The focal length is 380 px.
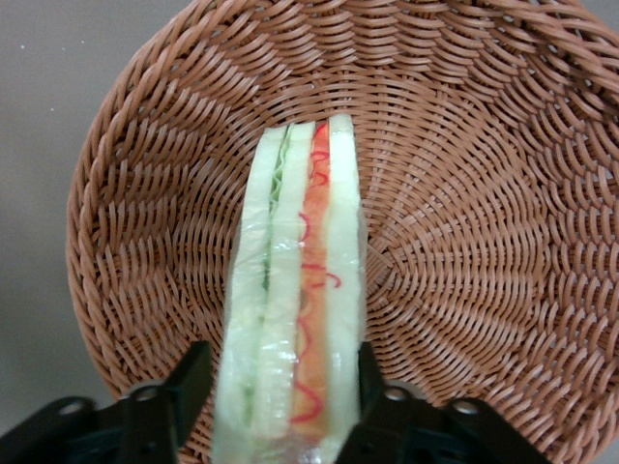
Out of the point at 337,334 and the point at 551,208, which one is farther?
the point at 551,208

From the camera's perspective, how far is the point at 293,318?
133mm

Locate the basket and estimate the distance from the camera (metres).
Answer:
(483, 193), 0.204 metres

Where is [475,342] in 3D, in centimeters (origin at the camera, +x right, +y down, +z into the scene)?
(9.7, 6.3, 22.2)

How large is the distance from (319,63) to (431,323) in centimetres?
15.8

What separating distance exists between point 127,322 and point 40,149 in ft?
0.41

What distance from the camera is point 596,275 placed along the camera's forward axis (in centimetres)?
19.1

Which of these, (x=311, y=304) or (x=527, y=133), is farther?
(x=527, y=133)

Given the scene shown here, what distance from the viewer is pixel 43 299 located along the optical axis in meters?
0.25

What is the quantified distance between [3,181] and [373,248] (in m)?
0.24

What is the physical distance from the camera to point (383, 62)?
0.628 feet

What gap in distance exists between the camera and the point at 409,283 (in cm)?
21.8

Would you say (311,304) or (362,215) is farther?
(362,215)

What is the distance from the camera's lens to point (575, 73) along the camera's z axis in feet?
0.51

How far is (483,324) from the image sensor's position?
220 mm

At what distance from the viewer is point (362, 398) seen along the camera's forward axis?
0.13 meters

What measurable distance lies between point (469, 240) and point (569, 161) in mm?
60

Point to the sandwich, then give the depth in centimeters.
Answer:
(295,251), 14.5 centimeters

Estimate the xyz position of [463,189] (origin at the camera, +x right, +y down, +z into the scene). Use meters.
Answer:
(0.082, -0.026, 0.203)
